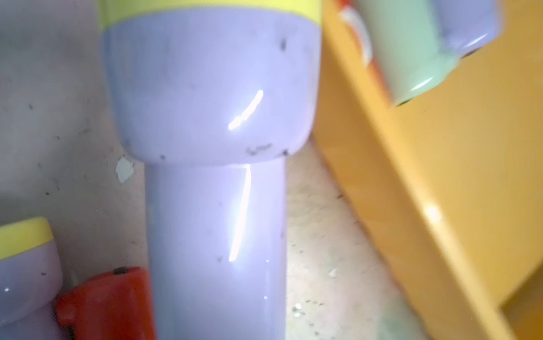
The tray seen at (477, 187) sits 220 mm from the camera.
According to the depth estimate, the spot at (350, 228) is 182 mm from the camera.
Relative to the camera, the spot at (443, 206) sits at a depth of 208 mm.
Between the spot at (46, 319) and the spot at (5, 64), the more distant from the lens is the spot at (5, 64).
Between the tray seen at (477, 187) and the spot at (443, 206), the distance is 31 mm.
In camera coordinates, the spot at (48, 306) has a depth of 92 mm.
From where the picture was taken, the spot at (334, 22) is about 95 mm away.
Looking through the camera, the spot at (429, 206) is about 107 mm away.
